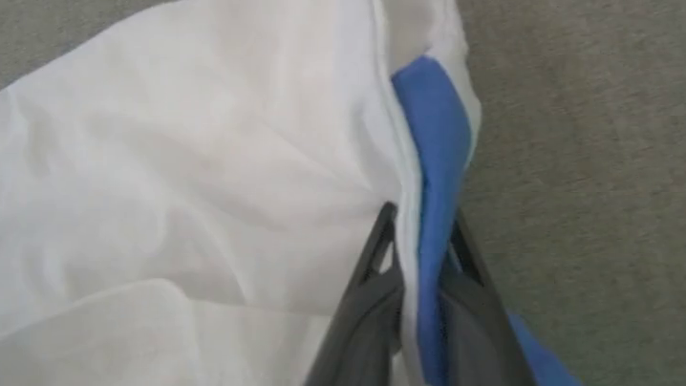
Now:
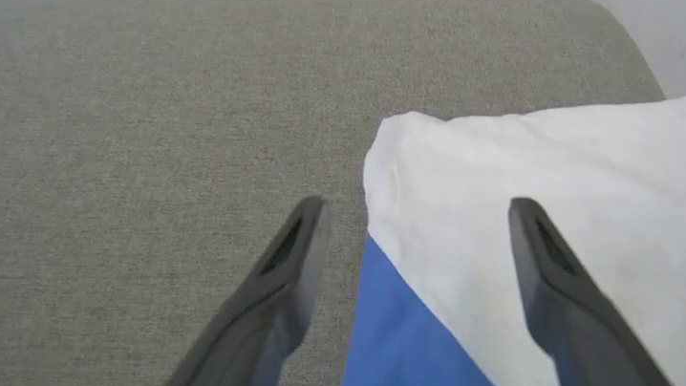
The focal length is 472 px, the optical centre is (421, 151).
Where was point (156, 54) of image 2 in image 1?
out of view
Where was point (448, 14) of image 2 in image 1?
out of view
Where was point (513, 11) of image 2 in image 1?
out of view
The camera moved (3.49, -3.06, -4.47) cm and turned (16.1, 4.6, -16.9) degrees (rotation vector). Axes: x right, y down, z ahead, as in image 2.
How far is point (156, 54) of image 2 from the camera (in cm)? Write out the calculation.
Same point in image 1: out of view, so can't triangulate
Depth ≈ 30.6 cm
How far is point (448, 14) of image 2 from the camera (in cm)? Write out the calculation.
Same point in image 1: out of view, so can't triangulate
Depth ≈ 36.0 cm
